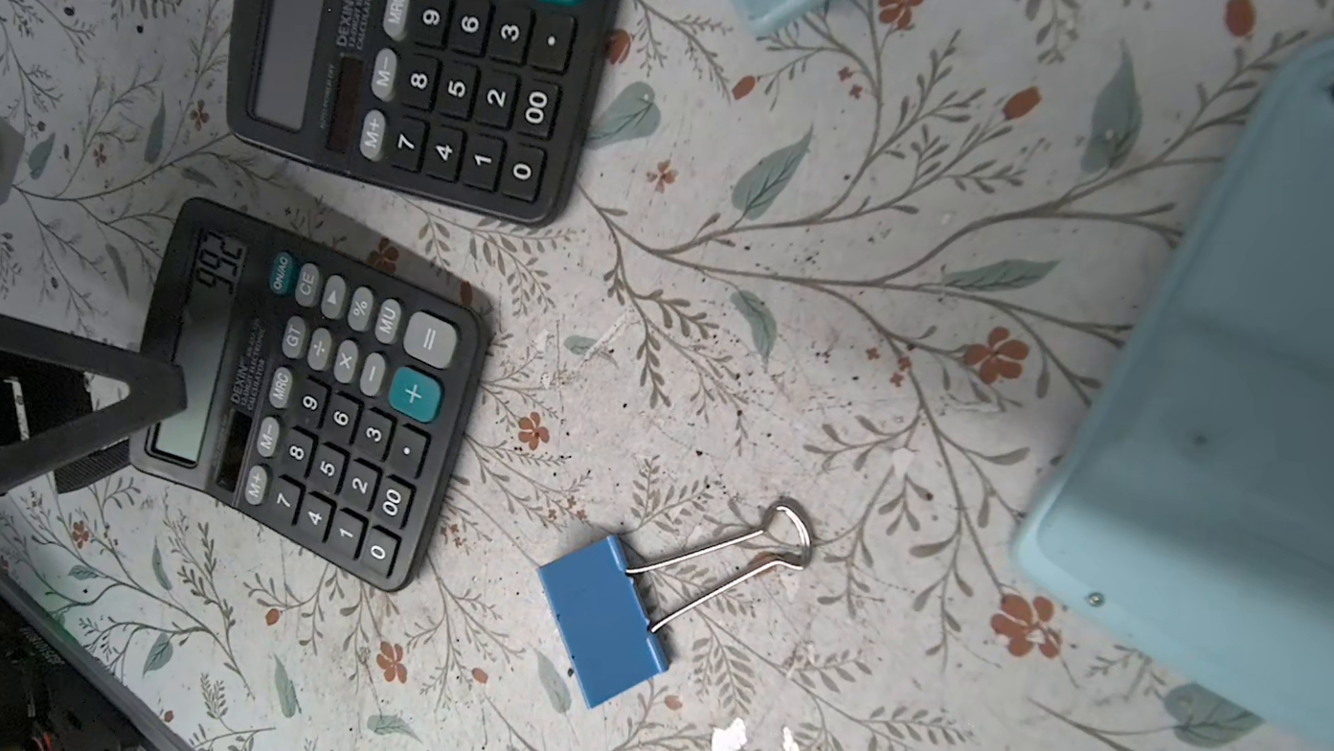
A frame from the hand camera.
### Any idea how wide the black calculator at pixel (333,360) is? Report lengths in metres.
about 0.122 m

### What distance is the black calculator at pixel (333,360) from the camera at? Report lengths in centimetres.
about 28.1 cm

